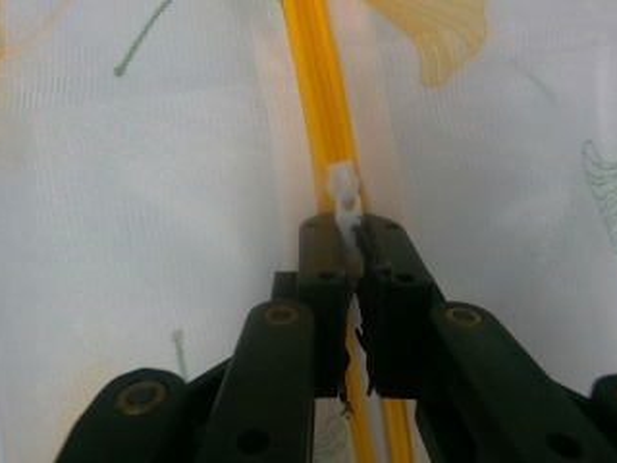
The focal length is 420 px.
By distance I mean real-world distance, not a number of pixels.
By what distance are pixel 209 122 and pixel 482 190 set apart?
0.080m

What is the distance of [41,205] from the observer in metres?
0.110

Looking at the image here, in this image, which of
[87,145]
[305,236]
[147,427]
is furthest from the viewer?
[87,145]

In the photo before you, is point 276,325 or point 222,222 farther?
point 222,222

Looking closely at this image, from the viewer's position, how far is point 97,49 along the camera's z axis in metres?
0.112

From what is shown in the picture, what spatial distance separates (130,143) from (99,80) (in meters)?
0.019

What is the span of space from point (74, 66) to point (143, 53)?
0.019m

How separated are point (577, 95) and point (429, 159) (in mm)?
45

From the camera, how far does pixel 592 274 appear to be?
0.119 meters

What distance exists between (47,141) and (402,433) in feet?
0.383

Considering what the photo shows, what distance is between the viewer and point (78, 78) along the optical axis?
112 mm

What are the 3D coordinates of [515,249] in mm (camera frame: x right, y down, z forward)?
(59, 5, 120)

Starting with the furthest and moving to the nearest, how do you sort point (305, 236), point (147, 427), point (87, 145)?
point (87, 145) > point (305, 236) > point (147, 427)

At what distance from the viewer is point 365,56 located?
0.117 meters

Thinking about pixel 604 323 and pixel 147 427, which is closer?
pixel 147 427

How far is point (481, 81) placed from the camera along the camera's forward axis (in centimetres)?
11.8

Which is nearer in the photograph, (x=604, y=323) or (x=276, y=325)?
(x=276, y=325)

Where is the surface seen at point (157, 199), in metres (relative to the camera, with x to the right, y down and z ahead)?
(-0.042, -0.009, 0.115)

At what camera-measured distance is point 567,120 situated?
119 millimetres

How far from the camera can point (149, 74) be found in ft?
0.374

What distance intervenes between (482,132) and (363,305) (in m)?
0.066

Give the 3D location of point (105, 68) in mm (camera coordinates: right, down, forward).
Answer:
(-55, -44, 113)

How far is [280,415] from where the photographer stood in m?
0.051
